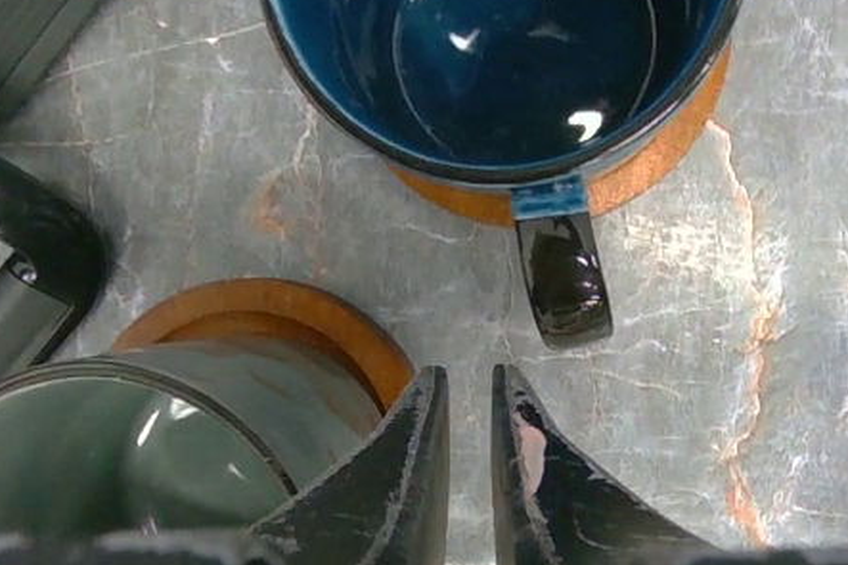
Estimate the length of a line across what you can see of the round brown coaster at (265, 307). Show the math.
True span ≈ 7.7 cm
Opposite edges: (158, 306), (410, 362)
Apparent span = sqrt((410 - 158)^2 + (362 - 306)^2) = 258 px
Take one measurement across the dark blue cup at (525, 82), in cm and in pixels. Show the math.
True span ≈ 7.3 cm
Opposite edges: (299, 82), (699, 82)
Apparent span = 699 - 299 = 400 px
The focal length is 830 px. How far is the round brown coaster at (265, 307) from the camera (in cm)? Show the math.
Distance = focal length * true span / apparent span = 830 * 7.7 / 258 = 24.8 cm
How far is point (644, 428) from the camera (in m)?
0.239
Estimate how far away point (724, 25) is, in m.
0.145
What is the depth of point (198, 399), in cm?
15.3
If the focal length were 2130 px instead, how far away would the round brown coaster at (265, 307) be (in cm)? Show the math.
Distance = focal length * true span / apparent span = 2130 * 7.7 / 258 = 63.6 cm
